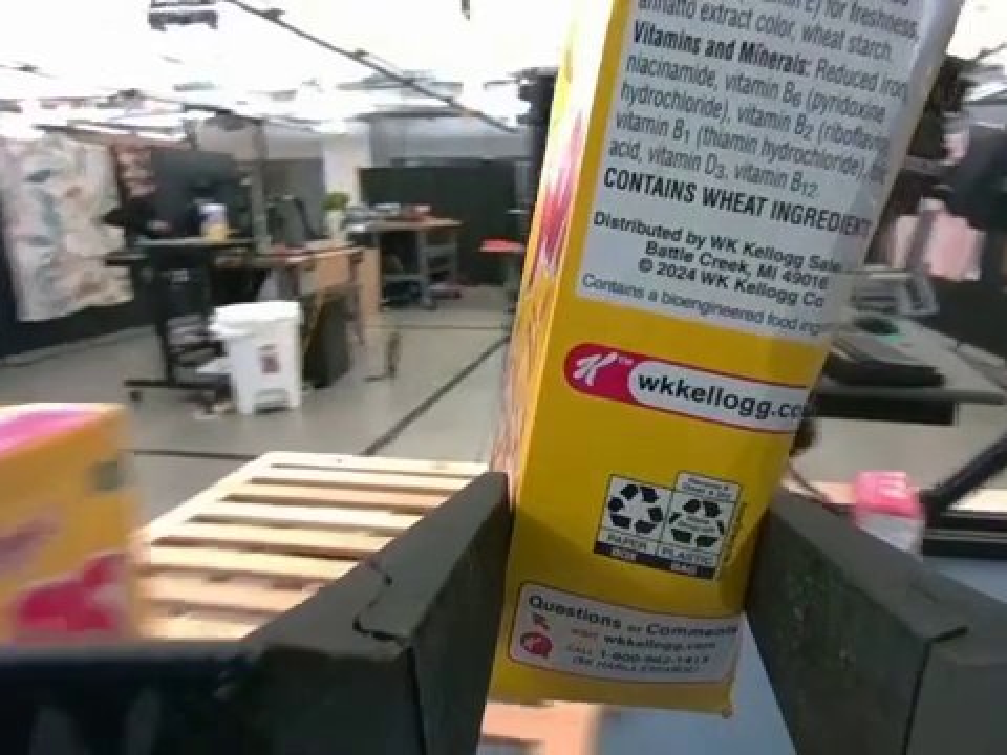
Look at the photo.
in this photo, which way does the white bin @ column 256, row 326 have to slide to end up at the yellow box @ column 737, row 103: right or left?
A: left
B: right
B
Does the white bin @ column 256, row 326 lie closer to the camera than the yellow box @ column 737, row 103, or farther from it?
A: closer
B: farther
B
